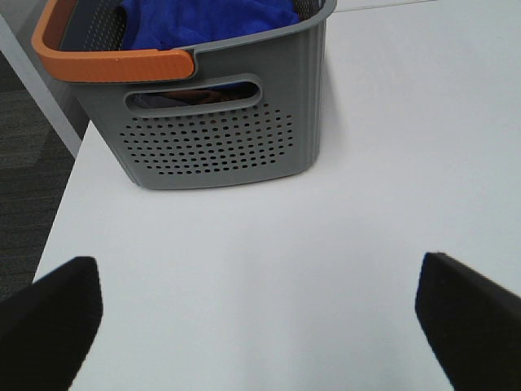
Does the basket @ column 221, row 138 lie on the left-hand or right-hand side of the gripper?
Left.

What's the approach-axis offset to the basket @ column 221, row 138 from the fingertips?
About 28.6 cm.

